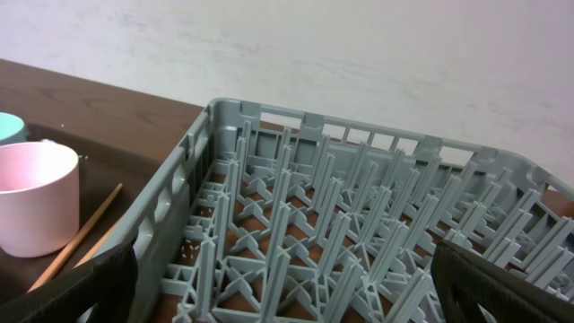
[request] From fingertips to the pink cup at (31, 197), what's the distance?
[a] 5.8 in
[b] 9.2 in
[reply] b
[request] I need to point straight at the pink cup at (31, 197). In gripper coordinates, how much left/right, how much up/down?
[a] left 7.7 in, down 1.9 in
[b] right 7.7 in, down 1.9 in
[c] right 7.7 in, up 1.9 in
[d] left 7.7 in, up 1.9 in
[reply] a
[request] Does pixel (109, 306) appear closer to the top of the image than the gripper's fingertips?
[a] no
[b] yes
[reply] a
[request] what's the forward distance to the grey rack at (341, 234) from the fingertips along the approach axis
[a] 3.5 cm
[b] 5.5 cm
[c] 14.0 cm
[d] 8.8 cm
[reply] c
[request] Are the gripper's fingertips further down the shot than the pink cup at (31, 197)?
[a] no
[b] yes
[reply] b
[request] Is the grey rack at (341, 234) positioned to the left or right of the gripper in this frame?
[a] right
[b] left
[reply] a
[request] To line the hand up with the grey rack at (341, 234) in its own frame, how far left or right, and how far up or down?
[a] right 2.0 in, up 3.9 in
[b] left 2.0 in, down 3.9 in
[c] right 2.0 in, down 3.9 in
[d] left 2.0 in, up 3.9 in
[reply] c
